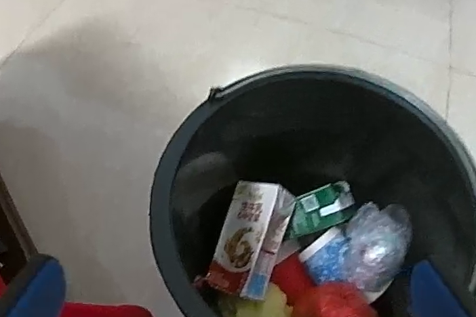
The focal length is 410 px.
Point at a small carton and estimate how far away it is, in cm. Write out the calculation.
Location: (254, 227)
Opposite edges: (233, 294), (269, 183)
Size in pixels = sqrt((269 - 233)^2 + (294 - 183)^2) = 117 px
True size ≈ 10.9 cm
Depth = focal length * true size / size in pixels = 410 * 10.9 / 117 = 38.2 cm
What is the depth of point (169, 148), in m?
0.298
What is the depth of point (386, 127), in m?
0.345
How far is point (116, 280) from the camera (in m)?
0.478
